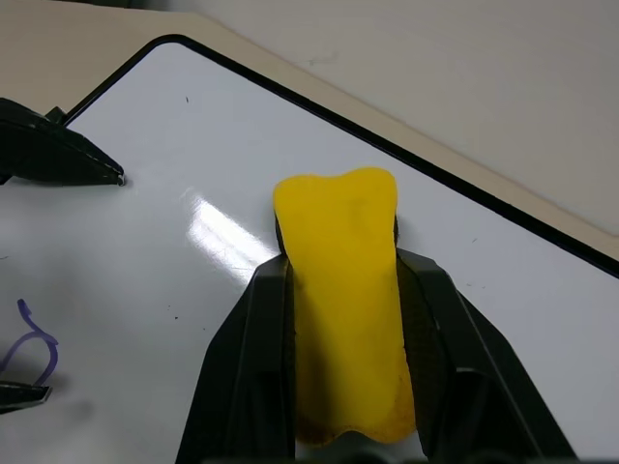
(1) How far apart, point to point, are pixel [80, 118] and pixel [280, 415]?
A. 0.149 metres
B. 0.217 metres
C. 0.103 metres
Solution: A
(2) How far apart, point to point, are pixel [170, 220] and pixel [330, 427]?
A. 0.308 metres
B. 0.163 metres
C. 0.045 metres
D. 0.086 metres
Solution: D
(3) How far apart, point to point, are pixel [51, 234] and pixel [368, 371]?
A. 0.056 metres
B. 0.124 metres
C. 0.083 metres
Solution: B
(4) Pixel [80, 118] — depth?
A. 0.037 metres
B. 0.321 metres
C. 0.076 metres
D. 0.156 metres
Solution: D
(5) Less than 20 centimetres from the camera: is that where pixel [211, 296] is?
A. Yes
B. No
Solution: A
